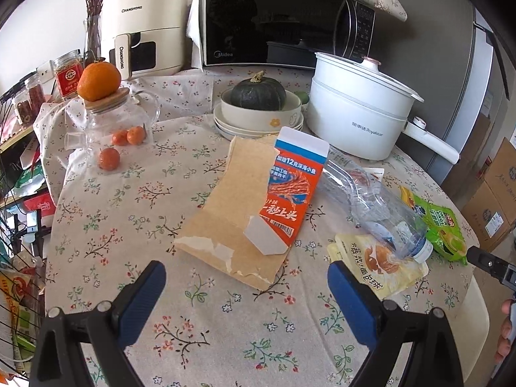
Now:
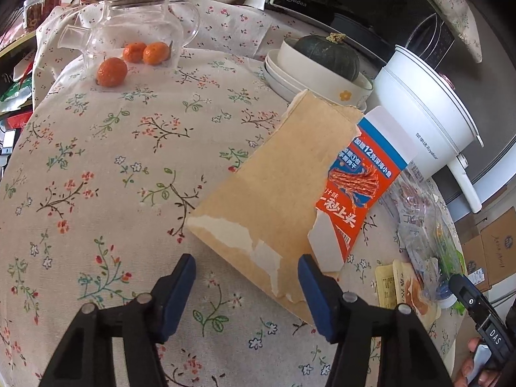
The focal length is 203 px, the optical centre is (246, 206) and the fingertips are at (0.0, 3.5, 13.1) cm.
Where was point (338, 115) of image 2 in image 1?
[262, 145]
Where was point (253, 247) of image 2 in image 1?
[214, 247]
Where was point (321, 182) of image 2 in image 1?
[263, 196]
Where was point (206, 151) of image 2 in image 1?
[182, 200]
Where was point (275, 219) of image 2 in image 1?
[230, 229]
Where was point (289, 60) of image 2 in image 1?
[227, 112]
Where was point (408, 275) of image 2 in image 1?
[368, 244]
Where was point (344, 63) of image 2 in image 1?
[267, 97]
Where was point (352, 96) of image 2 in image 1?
[281, 120]
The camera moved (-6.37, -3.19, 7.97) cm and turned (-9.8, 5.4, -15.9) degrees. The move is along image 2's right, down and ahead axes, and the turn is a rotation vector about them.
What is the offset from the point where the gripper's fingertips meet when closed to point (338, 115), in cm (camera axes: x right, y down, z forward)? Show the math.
Match in image 1: (262, 145)
Lens distortion: too large to triangulate
Depth: about 16.2 cm
Right of the camera: about 8.6 cm
Down from the camera: about -8.5 cm
From the fingertips = (right, down, depth) - fingertips = (8.6, -8.5, 16.2) - (0.0, 3.5, 13.1) = (8.6, -12.0, 3.1) cm
Between the fingers? no
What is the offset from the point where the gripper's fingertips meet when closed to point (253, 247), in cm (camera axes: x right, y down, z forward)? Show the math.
Match in image 1: (214, 247)
Lens distortion: small
With the camera's turn undone = (214, 247) rotated by (9.8, -5.4, 15.9) degrees = (190, 200)
Shift in x = 190 - 253 = -63 px
Pixels from centre = 190 - 246 = -56 px
Depth = (focal length * move right - pixels from centre * move ahead) / shift = (203 * (-6.37) - (-56) * 7.97) / (-63) = (-1293.11 - (-446.32)) / (-63) = -846.79 / (-63) = 13.4 cm
Right of the camera = (x - centre x) * depth / focal length = (253 - 246) * 13.4 / 203 = 0.5 cm
Down from the camera = (y - centre y) * depth / focal length = (247 - 206) * 13.4 / 203 = 2.7 cm
From the fingertips = (right, down, depth) - fingertips = (0.5, 2.7, 13.4) - (0.0, 3.5, 13.1) = (0.5, -0.8, 0.3) cm
Between the fingers? maybe
